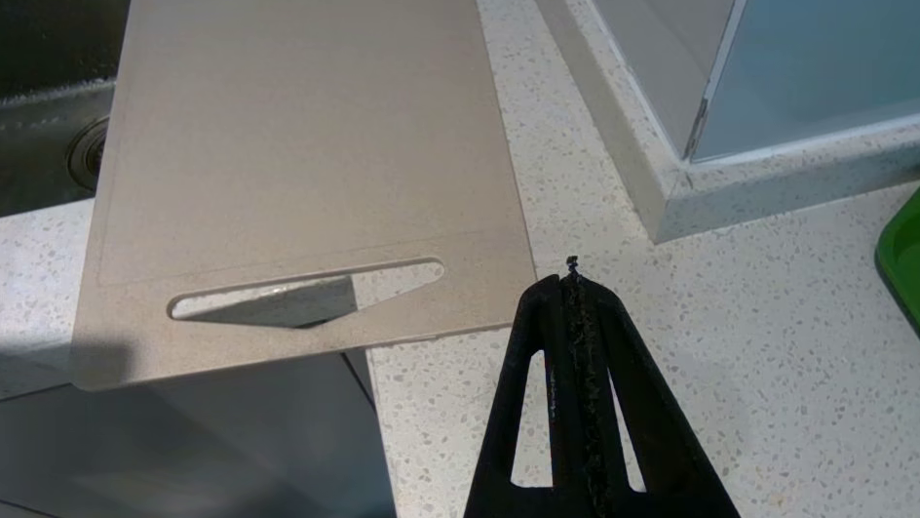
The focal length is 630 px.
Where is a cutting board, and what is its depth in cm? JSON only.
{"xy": [308, 154], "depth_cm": 41.0}
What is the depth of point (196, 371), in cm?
33.9
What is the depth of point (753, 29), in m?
0.263
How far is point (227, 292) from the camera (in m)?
0.364
